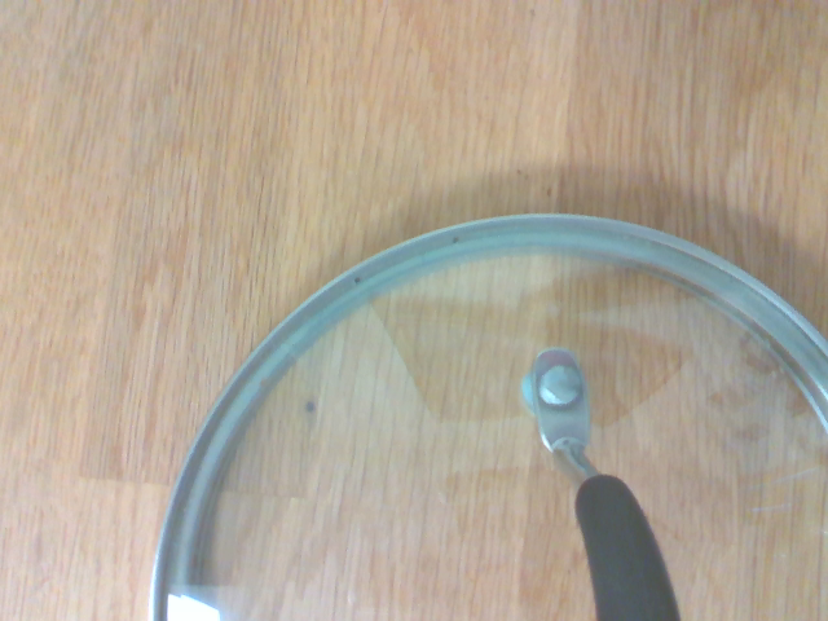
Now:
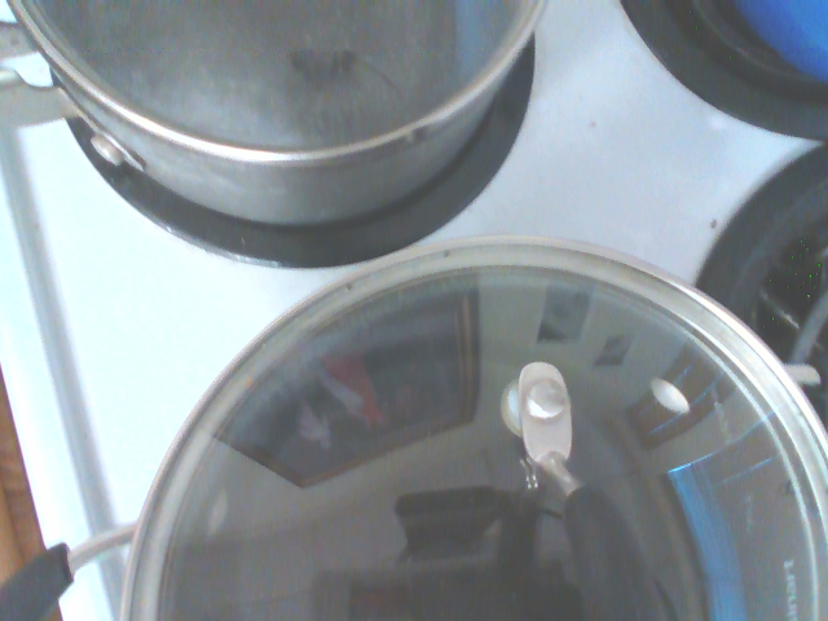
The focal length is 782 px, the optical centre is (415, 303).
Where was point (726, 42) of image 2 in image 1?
out of view
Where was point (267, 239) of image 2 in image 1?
out of view
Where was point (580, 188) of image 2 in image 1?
out of view
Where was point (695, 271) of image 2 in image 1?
out of view
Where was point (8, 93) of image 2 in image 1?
out of view
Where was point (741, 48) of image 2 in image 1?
out of view
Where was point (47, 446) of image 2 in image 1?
out of view
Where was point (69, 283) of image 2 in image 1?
out of view
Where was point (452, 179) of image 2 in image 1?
out of view
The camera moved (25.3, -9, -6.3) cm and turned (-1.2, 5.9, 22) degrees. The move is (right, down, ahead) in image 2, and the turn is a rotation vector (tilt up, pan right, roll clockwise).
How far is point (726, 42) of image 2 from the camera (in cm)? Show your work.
Same point in image 1: out of view, so can't triangulate
Depth ≈ 31.6 cm
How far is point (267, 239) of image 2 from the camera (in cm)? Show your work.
Same point in image 1: out of view, so can't triangulate
Depth ≈ 29.1 cm
